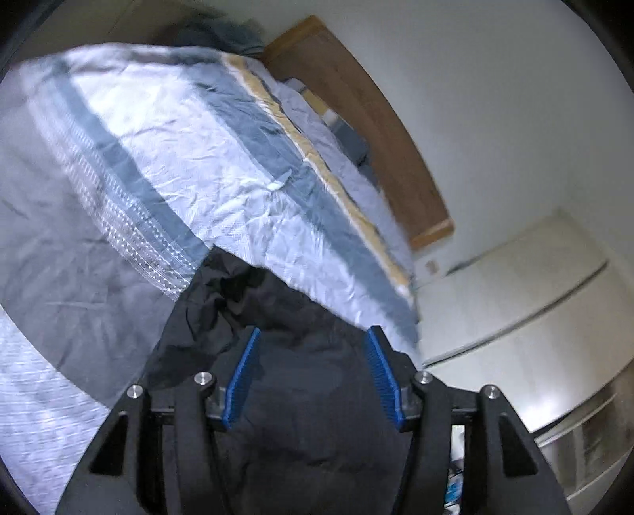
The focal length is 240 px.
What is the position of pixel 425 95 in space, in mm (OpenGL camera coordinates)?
(713, 1092, -1157)

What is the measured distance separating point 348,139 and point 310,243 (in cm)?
97.6

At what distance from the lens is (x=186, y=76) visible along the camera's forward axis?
42.1cm

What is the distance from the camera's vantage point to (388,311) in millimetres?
917

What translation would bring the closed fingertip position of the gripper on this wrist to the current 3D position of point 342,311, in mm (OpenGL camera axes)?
(69, -77, -463)

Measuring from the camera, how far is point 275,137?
0.717 meters

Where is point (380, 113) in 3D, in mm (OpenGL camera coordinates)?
(406, 939, -1244)

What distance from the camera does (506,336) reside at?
132.8cm

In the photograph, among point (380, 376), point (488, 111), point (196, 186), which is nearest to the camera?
point (380, 376)

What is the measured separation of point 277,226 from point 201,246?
0.702 feet

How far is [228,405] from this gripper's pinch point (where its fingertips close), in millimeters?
72

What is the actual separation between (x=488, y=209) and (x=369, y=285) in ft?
5.109

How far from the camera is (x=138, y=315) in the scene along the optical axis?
0.205 m

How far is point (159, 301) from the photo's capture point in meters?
0.233

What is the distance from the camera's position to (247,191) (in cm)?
46.8

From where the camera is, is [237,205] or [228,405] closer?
[228,405]

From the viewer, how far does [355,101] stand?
120.8 centimetres

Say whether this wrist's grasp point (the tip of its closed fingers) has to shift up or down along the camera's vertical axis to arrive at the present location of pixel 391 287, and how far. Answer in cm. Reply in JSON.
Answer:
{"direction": "down", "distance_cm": 6.4}

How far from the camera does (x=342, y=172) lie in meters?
1.179

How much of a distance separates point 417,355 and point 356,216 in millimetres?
736

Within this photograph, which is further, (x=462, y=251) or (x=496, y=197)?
(x=462, y=251)

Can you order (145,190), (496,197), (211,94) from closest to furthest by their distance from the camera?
(145,190), (211,94), (496,197)

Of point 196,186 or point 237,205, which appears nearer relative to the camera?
point 196,186

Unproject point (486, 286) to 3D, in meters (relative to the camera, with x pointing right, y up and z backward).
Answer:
(1.480, -0.175, -1.714)

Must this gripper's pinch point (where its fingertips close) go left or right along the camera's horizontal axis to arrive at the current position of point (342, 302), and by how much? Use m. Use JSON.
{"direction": "right", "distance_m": 0.072}

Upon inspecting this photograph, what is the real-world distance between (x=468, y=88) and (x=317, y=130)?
44.79 inches

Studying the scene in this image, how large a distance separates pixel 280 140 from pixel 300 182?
186 mm
